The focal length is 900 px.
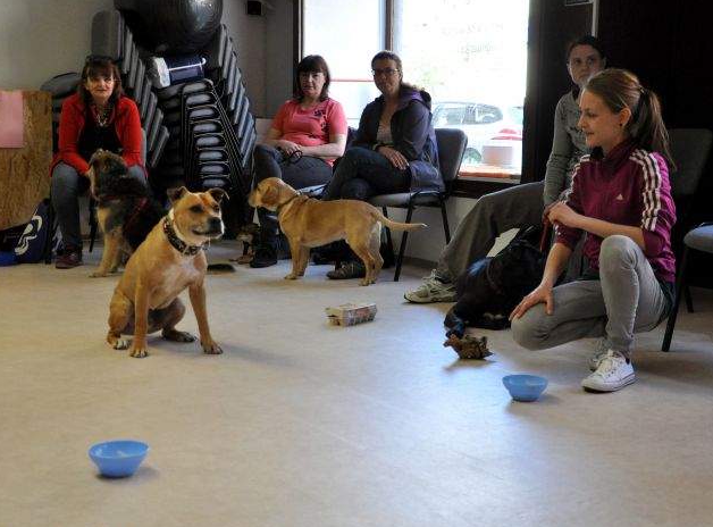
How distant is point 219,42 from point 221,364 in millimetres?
3567

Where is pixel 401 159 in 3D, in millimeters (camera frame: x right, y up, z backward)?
(242, 561, -4891)

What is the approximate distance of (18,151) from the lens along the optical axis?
5769 millimetres

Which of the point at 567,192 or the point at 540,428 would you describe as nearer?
the point at 540,428

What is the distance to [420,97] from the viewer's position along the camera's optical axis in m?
5.04

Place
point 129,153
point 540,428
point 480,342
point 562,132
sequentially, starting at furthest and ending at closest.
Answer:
1. point 129,153
2. point 562,132
3. point 480,342
4. point 540,428

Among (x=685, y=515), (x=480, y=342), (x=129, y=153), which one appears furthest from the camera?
(x=129, y=153)

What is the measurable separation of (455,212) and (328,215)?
33.8 inches

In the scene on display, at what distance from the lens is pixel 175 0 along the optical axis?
562cm

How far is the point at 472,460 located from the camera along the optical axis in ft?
7.11

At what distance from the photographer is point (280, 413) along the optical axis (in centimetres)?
253

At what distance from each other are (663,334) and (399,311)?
112cm

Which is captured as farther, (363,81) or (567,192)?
(363,81)

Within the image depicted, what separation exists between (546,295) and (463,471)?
2.98 ft

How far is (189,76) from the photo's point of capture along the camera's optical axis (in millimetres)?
5990

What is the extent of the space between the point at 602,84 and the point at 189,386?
5.21ft

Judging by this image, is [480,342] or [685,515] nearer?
[685,515]

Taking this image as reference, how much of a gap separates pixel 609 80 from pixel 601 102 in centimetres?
7

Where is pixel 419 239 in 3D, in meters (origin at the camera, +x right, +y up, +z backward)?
(0.38, 0.15, -5.48)

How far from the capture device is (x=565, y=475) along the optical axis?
2.08 meters

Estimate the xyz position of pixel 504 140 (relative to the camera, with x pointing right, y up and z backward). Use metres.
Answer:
(0.85, 0.70, -5.16)

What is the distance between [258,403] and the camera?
103 inches

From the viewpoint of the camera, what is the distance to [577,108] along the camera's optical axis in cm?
393
